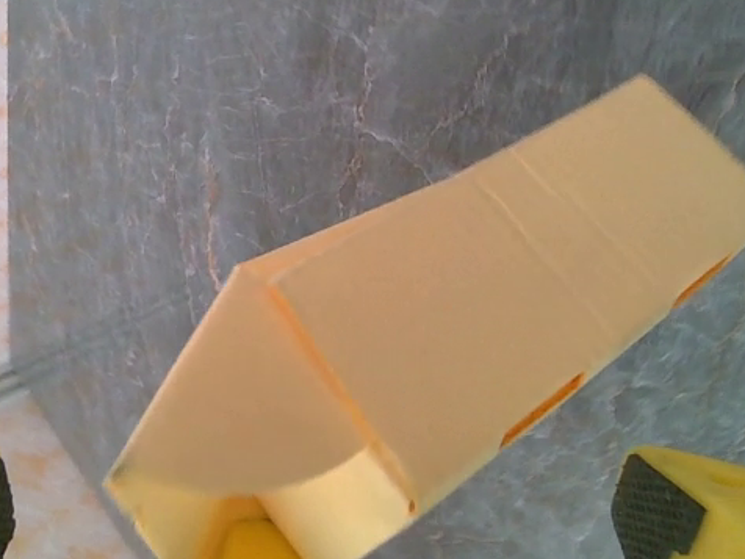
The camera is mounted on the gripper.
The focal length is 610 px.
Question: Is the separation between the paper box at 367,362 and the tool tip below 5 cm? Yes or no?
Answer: yes

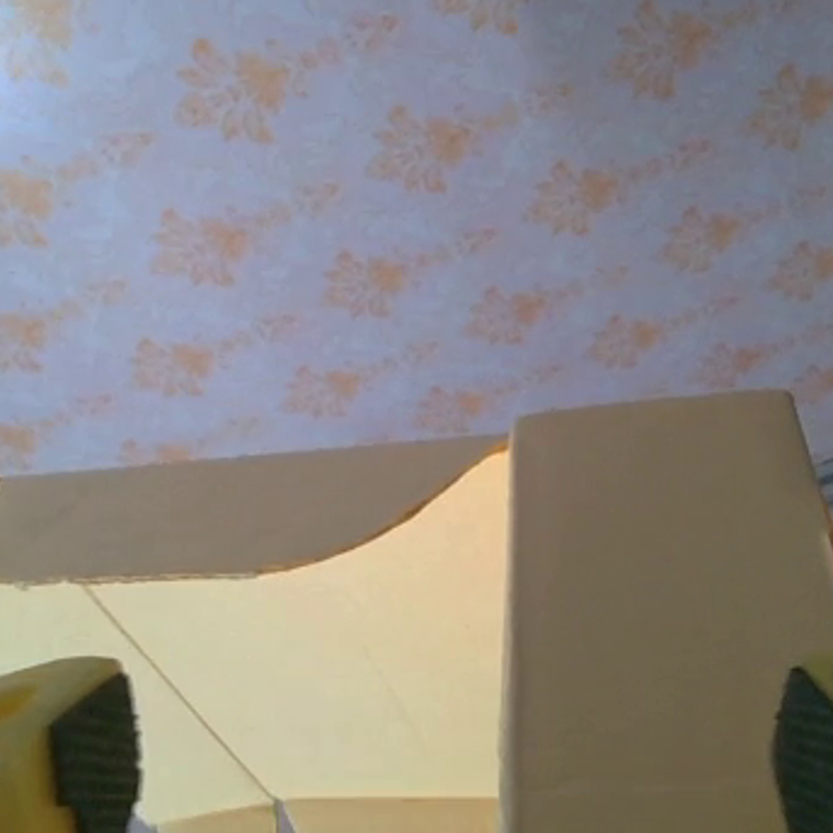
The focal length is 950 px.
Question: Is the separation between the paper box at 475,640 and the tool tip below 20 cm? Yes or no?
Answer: yes

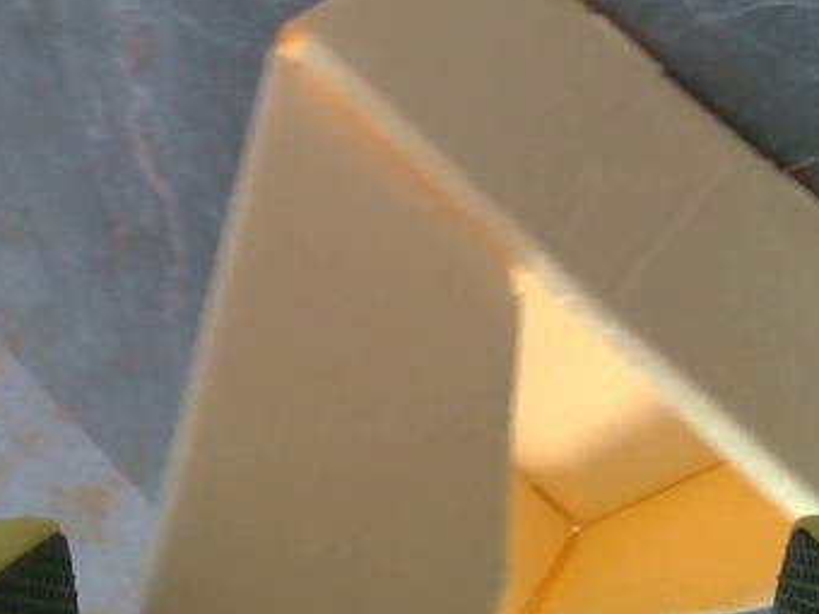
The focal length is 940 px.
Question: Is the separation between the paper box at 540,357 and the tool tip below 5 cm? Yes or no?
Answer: no

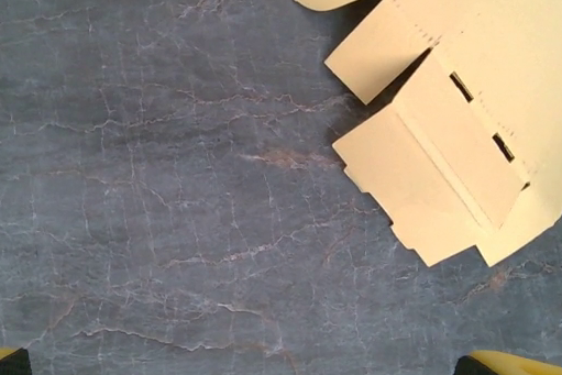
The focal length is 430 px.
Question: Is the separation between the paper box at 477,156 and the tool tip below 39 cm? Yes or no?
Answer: yes

